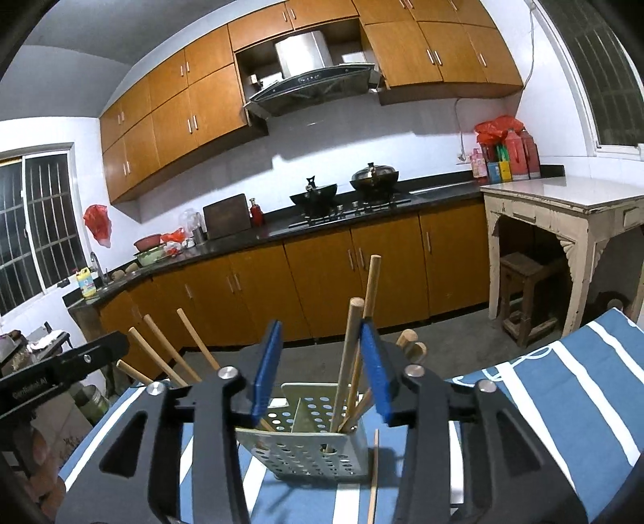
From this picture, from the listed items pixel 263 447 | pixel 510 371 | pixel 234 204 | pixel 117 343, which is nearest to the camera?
pixel 117 343

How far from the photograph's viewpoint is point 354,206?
1452mm

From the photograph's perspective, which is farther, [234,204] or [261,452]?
[234,204]

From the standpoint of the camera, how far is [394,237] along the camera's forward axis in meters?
1.272

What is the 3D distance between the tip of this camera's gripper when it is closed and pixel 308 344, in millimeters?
1561

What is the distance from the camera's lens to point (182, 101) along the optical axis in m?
1.325

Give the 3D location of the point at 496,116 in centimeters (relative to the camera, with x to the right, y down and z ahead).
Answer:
(143.0, -118.3, 138.2)

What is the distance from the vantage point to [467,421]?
0.202 feet

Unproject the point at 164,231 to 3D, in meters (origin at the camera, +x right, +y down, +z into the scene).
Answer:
(-1.529, -0.288, 2.061)

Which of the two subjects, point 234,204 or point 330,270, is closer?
point 330,270

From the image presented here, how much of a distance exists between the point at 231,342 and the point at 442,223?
5.205 ft

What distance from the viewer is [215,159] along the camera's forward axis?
5.928 ft

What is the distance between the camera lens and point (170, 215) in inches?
78.93

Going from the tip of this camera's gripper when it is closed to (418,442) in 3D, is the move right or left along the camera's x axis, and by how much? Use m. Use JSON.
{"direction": "right", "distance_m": 0.025}

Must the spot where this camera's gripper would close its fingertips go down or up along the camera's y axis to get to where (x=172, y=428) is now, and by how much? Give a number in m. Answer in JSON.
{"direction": "down", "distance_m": 0.021}

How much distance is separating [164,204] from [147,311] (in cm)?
108.0

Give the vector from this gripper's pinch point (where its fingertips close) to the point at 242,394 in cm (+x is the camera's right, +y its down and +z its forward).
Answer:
(-2.8, 0.9, -5.5)

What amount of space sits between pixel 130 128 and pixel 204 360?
2.044 meters

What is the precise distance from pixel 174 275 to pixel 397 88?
192.7cm

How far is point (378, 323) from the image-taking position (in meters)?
1.455

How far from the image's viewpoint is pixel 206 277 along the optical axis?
4.886 ft

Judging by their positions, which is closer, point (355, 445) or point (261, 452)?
point (355, 445)

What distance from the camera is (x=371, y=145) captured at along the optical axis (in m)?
1.637

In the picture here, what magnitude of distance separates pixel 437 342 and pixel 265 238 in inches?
44.73

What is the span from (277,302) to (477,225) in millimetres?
1255

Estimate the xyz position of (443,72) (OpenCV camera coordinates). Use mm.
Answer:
(767, -1187, 1082)

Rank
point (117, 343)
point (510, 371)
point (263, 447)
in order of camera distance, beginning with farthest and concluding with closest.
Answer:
point (510, 371)
point (263, 447)
point (117, 343)
